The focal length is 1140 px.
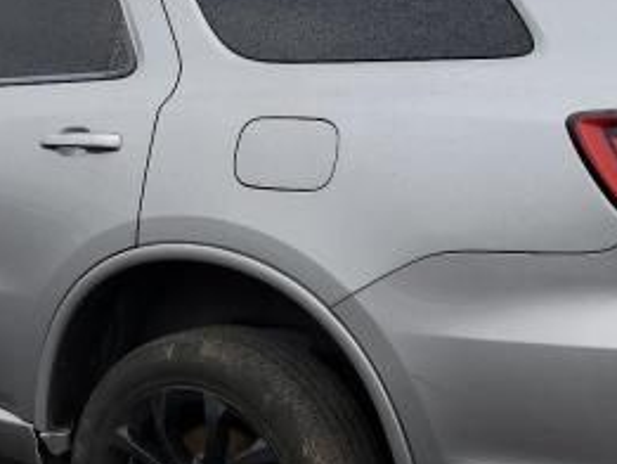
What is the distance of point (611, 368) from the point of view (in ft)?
6.96

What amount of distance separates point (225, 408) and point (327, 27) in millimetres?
859

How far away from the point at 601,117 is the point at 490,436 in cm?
63

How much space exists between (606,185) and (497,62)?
328 mm

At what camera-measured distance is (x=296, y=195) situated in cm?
236

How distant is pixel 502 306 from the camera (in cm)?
218

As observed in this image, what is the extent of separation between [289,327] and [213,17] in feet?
2.43

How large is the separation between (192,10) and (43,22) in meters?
0.49

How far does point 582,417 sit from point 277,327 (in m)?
0.75

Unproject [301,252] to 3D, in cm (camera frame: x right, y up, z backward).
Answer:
(-2, -4, -234)

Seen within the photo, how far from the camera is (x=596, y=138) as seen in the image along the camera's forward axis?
7.01 ft

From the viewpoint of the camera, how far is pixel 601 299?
6.99ft

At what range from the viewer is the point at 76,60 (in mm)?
2812

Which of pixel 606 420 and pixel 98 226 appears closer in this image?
pixel 606 420

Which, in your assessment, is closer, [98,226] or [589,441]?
[589,441]

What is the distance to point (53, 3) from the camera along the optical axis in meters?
2.92

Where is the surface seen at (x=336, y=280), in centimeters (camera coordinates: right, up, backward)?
(6, -10, -231)

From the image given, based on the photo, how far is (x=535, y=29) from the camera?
2.26 meters

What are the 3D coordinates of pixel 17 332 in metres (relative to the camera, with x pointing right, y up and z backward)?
(-0.72, -0.25, -2.79)

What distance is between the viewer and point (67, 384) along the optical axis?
2.83 meters
